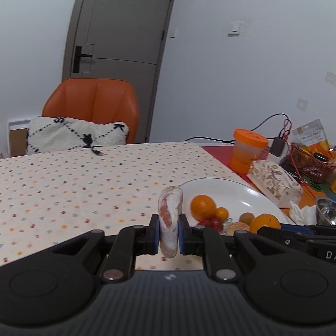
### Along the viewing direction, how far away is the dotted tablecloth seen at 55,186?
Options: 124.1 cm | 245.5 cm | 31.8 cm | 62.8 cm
31.8 cm

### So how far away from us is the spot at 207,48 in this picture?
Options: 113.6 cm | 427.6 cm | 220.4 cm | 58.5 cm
113.6 cm

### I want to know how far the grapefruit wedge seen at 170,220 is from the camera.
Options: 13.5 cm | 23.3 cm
13.5 cm

